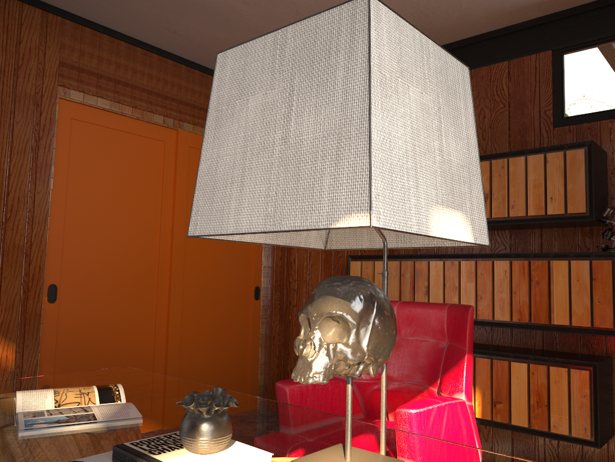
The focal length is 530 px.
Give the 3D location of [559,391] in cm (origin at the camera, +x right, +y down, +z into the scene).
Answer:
(121, 77, 256)

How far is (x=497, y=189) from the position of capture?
284cm

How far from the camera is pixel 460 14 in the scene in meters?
3.06

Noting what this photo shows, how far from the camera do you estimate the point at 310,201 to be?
24.3 inches

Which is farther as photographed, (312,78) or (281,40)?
(281,40)

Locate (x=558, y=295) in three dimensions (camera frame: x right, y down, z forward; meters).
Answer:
(1.23, 0.31, 2.60)

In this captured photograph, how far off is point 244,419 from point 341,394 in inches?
27.9

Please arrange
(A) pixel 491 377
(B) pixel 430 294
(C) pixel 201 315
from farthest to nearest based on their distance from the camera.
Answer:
(C) pixel 201 315
(B) pixel 430 294
(A) pixel 491 377

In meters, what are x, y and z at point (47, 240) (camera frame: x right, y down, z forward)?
(-1.49, 0.06, 3.04)

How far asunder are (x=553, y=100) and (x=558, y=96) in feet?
0.11

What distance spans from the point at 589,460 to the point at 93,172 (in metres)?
3.22

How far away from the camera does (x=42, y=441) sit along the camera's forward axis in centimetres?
127

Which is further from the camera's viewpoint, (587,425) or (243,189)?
(587,425)

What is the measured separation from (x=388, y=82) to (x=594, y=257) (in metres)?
2.32

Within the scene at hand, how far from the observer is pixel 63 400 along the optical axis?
1583 mm

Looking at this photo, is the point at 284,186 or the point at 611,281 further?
the point at 611,281

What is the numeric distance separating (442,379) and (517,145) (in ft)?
5.49

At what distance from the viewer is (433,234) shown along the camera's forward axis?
26.1 inches

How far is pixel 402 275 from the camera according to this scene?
3173 millimetres

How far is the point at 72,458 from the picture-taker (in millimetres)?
1166

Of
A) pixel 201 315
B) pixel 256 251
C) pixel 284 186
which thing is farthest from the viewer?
pixel 256 251

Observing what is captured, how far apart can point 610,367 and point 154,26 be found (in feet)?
10.5

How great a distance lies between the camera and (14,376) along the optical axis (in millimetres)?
2863
